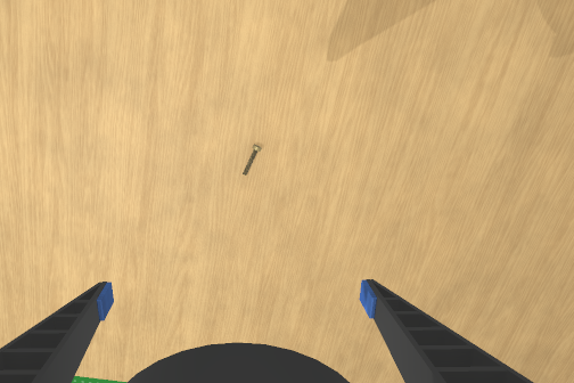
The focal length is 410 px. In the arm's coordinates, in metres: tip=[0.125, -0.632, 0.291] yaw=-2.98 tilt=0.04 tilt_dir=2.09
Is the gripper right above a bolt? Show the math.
Bolt: pixel (252, 157)
Spot straight below the gripper: (231, 151)
Offset right in the image ≈ 0.021 m
Offset up in the image ≈ -0.006 m
Image right, in the arm's axes = (cos(yaw), sin(yaw)) = (cos(-2.98), sin(-2.98)) = (-0.987, -0.161)
Image up, in the arm's axes = (-sin(yaw), cos(yaw)) = (0.161, -0.987)
Move = offset right · image right + offset up · image up = 0.021 · (-0.987, -0.161) + (-0.006) · (0.161, -0.987) = (-0.022, 0.003) m
New position = tip + move = (0.125, -0.632) + (-0.022, 0.003) = (0.103, -0.629) m
Distance to move = √((-0.022)² + 0.003²) = 0.022 m
Lined up (within 0.02 m)? 0.022 ≥ 0.02, so no
